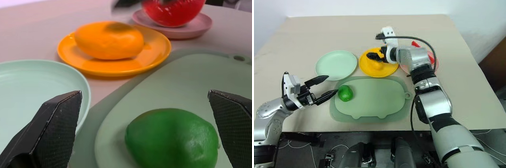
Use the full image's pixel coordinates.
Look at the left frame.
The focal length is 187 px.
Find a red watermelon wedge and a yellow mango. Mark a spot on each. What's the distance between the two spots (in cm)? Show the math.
Red watermelon wedge: at (176, 9), depth ≈ 41.7 cm
Yellow mango: at (109, 40), depth ≈ 28.2 cm
Gap in the image plane ≈ 17.0 cm
Depth gap = 41.7 − 28.2 = 13.5 cm
Straight-line distance = √(gap in the image plane² + depth gap²) = √(17.0² + 13.5²) = 21.7 cm
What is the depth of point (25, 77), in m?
0.26
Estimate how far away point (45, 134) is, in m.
0.06
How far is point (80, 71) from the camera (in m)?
0.27
